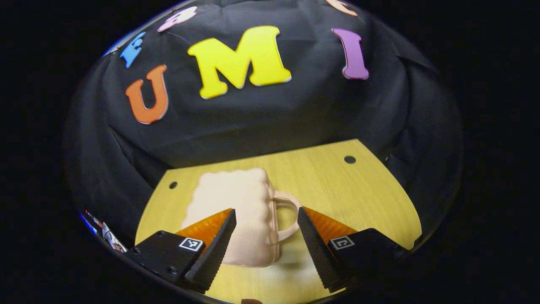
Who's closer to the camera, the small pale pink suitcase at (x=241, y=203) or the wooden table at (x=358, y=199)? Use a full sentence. Between the small pale pink suitcase at (x=241, y=203) and the wooden table at (x=358, y=199), the lens is nearest to the small pale pink suitcase.
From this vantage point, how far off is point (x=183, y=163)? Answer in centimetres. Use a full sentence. The z-distance from the camera to point (x=183, y=163) is 58.7 cm.
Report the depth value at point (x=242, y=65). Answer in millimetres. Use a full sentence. Point (x=242, y=65) has a depth from the camera of 344 mm.
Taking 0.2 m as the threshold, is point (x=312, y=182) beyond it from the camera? Yes
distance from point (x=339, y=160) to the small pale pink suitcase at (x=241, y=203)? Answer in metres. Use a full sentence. distance from point (x=339, y=160) to the small pale pink suitcase at (x=241, y=203) is roughly 0.417 m
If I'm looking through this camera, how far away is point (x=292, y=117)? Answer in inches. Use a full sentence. From the lens, point (x=292, y=117) is about 18.8 in away.
